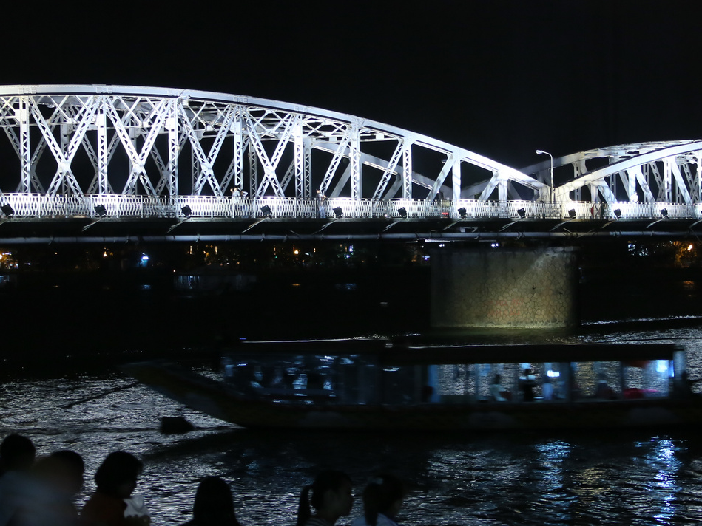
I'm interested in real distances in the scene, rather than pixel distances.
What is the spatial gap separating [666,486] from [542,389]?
19.4 ft

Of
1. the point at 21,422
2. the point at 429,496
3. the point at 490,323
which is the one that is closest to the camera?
the point at 429,496

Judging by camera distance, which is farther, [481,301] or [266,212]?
[266,212]

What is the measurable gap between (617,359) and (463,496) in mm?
7177

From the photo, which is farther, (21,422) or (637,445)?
(21,422)

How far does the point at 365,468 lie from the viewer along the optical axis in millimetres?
21977

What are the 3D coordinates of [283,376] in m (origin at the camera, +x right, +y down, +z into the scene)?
(-1.49, 2.52, 26.38)

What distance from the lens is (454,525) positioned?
1687 cm

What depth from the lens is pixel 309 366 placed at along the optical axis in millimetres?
26311

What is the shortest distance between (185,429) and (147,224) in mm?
48924

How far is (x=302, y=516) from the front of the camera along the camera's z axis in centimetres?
856

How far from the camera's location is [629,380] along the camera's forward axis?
2492cm

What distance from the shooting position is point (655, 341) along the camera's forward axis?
50.0 m

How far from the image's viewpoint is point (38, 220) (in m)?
68.6

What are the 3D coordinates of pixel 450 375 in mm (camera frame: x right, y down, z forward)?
(2156, 2454, 25595)

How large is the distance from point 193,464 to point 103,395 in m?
12.8

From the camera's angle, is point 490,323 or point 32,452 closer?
point 32,452

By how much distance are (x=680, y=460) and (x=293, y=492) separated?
7.53 metres

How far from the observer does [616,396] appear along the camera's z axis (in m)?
25.0

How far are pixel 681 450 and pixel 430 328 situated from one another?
39271mm

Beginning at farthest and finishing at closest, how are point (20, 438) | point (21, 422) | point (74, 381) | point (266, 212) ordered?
point (266, 212) > point (74, 381) > point (21, 422) > point (20, 438)

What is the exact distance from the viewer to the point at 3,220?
2657 inches

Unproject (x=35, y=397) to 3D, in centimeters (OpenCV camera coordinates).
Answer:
(-918, 395, 3513)
